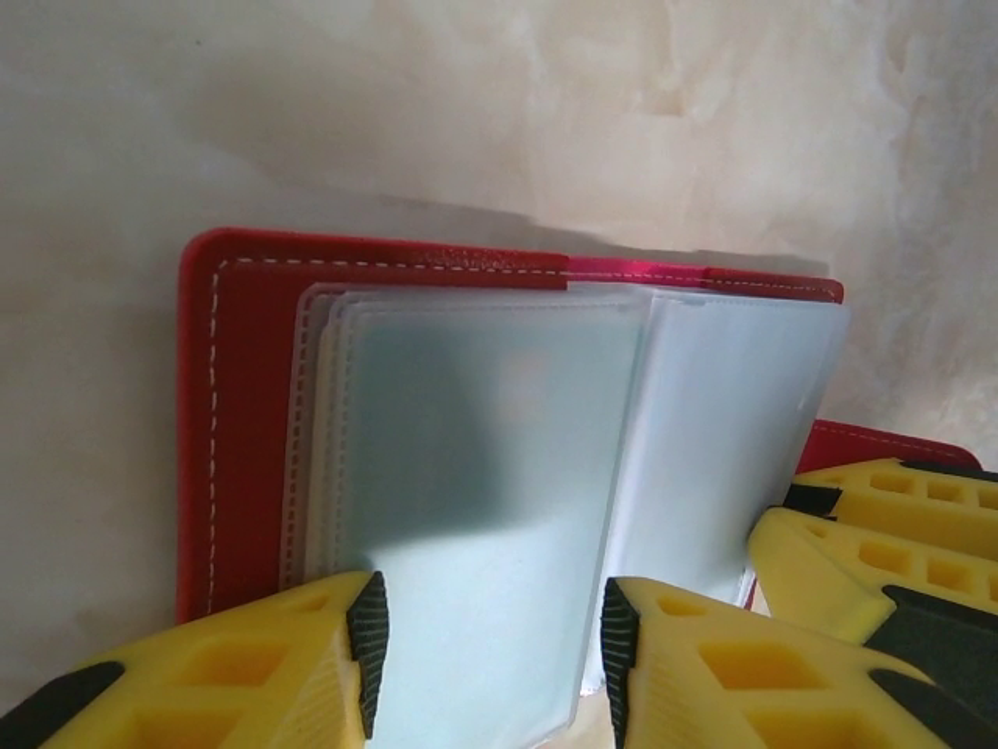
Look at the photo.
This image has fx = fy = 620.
The straight-line distance between the gripper tips and the red cover @ (x=244, y=280) is 5.9 cm.
